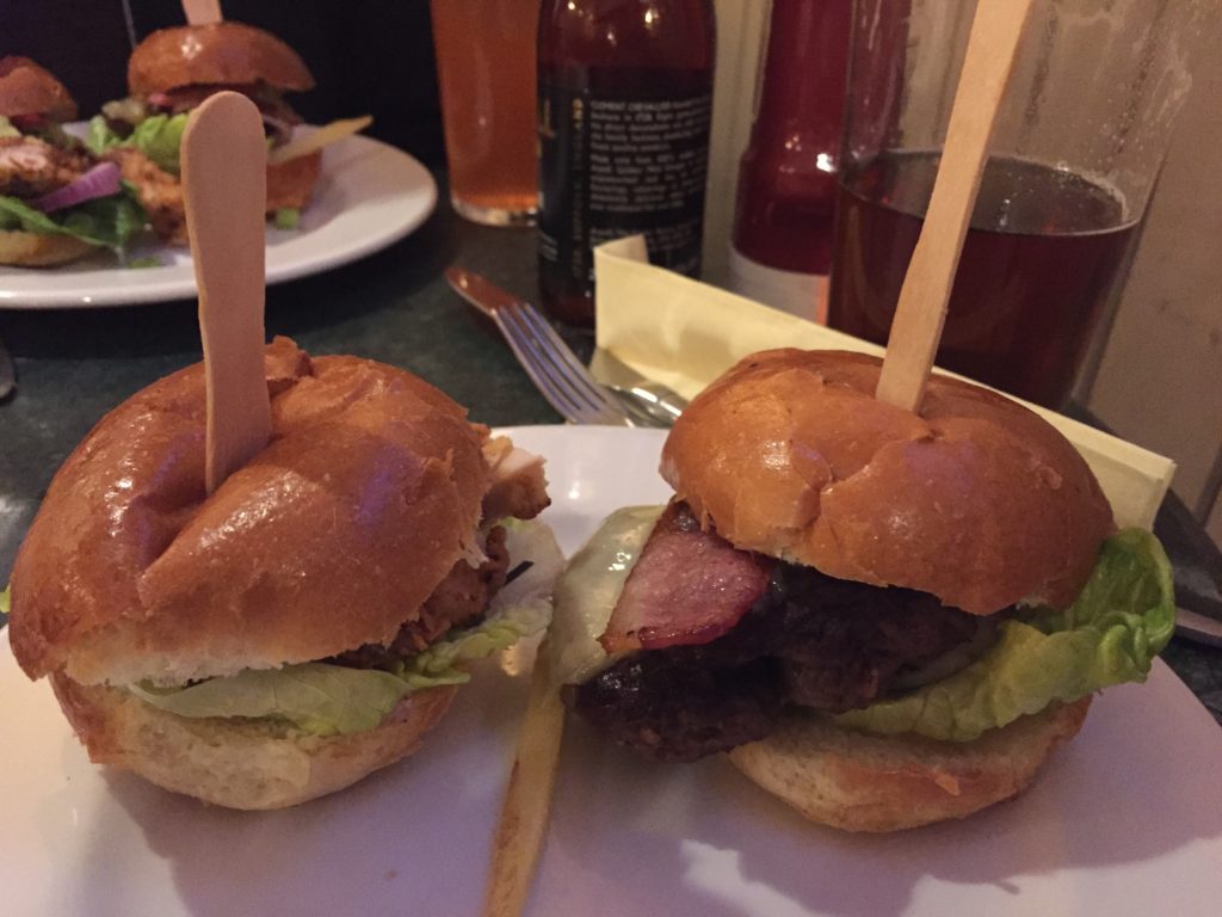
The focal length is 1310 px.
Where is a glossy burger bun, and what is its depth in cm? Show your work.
Location: (245, 568)
Endpoints: (61, 705), (461, 411)
Apparent size = sqrt((461 - 61)^2 + (705 - 411)^2) = 496 px
True size: about 8.1 cm
Distance = focal length * true size / apparent size = 1310 * 8.1 / 496 = 21.4 cm
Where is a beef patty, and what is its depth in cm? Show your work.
Location: (773, 665)
Endpoints: (591, 720), (1001, 614)
Apparent size = sqrt((1001 - 591)^2 + (720 - 614)^2) = 423 px
True size: about 7.3 cm
Distance = focal length * true size / apparent size = 1310 * 7.3 / 423 = 22.6 cm
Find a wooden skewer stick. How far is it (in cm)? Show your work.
Location: (230, 271)
Endpoints: (222, 92), (234, 469)
Apparent size = sqrt((234 - 222)^2 + (469 - 92)^2) = 377 px
True size: about 5.8 cm
Distance = focal length * true size / apparent size = 1310 * 5.8 / 377 = 20.2 cm
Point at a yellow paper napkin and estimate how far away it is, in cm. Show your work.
Location: (735, 328)
Endpoints: (599, 290), (1166, 486)
Apparent size = sqrt((1166 - 599)^2 + (486 - 290)^2) = 600 px
True size: about 15.4 cm
Distance = focal length * true size / apparent size = 1310 * 15.4 / 600 = 33.6 cm
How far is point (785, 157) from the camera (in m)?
0.372
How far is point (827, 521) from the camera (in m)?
0.215
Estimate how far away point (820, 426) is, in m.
0.223
